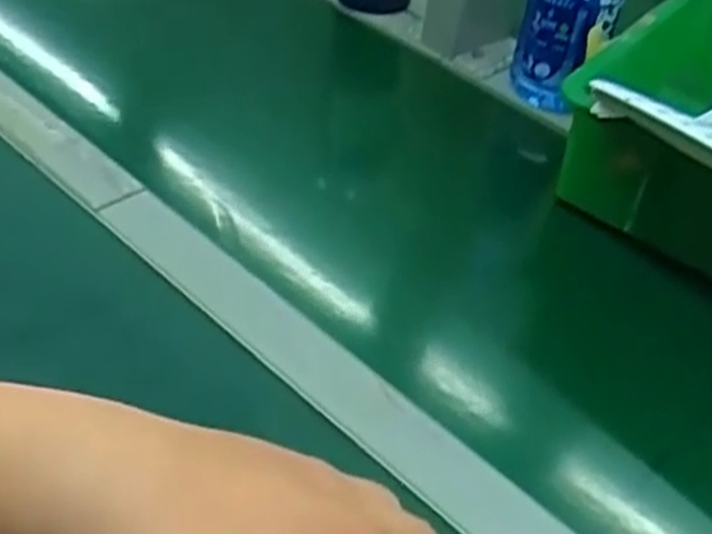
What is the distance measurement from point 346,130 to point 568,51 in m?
0.398

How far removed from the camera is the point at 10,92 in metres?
0.683

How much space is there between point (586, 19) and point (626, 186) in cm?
15.9

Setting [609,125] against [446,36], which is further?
[446,36]

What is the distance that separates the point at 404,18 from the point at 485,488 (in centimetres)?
48.2

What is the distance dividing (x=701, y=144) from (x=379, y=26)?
1.271ft

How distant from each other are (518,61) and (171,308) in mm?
368

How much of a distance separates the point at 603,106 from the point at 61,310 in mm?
364

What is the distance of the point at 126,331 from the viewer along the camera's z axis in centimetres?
57.0

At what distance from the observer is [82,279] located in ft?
1.932

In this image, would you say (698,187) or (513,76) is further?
(513,76)

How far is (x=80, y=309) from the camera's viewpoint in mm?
584

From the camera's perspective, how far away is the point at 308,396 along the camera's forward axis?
20.51 inches

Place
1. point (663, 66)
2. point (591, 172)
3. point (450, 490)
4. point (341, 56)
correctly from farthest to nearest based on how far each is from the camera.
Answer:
1. point (341, 56)
2. point (663, 66)
3. point (591, 172)
4. point (450, 490)

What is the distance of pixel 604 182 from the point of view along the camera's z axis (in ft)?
2.008

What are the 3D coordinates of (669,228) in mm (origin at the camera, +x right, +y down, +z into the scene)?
(204, -25, 594)

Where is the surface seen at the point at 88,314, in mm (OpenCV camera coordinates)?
(-166, 29, 581)

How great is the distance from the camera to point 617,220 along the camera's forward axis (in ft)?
2.030

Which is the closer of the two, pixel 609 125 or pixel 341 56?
pixel 609 125

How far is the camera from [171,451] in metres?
0.304

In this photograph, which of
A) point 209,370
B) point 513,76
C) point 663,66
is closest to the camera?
point 209,370

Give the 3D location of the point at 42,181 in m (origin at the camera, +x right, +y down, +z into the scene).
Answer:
(-0.206, -0.057, 0.610)

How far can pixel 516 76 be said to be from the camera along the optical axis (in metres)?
0.764
